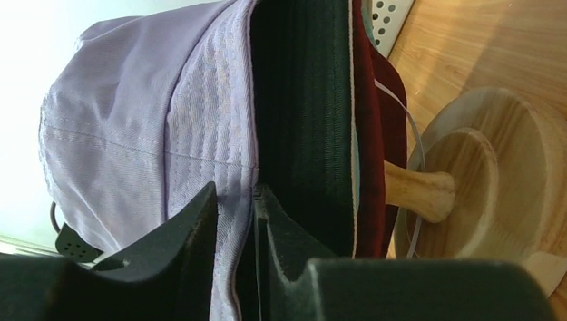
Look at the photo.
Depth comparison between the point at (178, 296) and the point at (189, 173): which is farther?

The point at (189, 173)

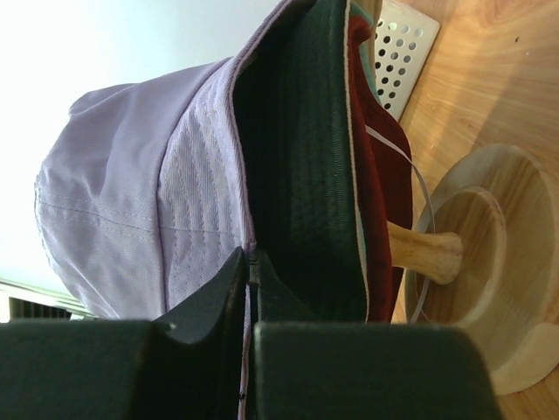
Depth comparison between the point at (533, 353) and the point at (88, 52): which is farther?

The point at (88, 52)

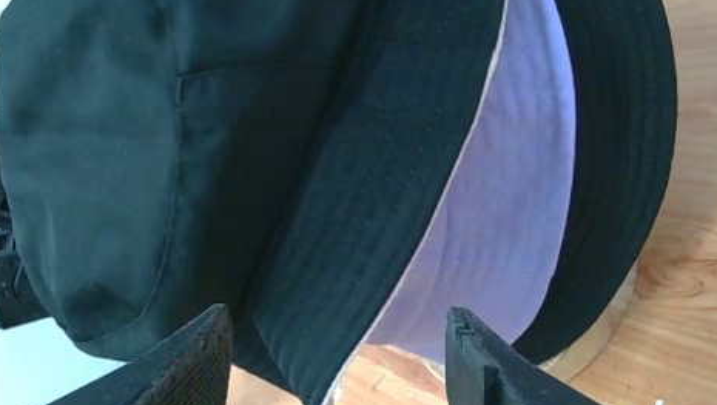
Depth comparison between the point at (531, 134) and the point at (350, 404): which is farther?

The point at (350, 404)

